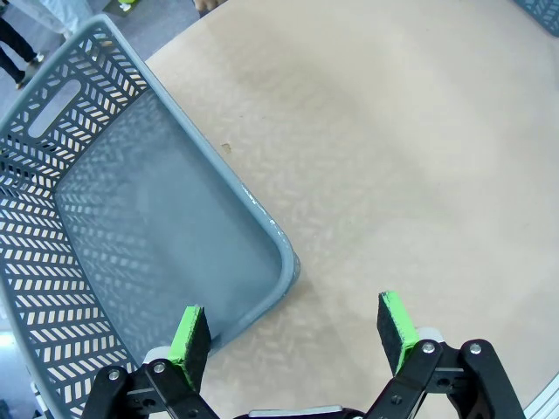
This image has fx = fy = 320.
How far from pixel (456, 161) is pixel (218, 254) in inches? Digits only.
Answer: 9.4
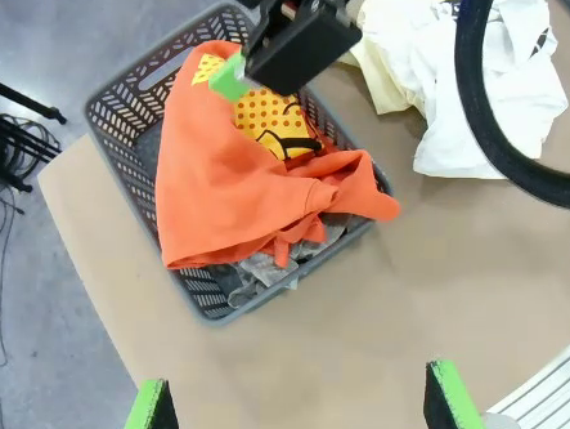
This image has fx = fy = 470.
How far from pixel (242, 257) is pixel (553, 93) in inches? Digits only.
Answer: 15.5
